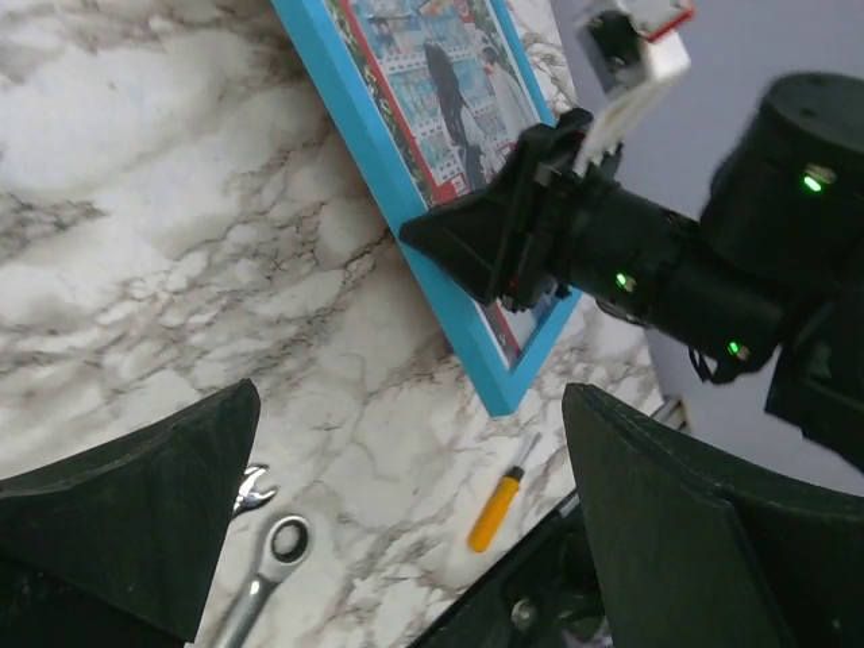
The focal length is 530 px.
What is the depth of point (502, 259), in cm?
28.2
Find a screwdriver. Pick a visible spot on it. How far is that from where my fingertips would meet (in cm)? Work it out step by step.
Where the fingertips would meet: pixel (412, 397), depth ≈ 14.9 cm
Screwdriver: pixel (493, 513), depth ≈ 48.3 cm
Ahead = object depth − fingertip depth = 48.3 − 14.9 = 33.4 cm
Right of the fingertips ≈ 5.9 cm
Down from the fingertips ≈ 14.9 cm
Total distance = √(ahead² + right² + down²) = √(33.4² + 5.9² + 14.9²) = 37.0 cm
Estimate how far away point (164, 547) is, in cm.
9.6
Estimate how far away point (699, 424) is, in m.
0.732
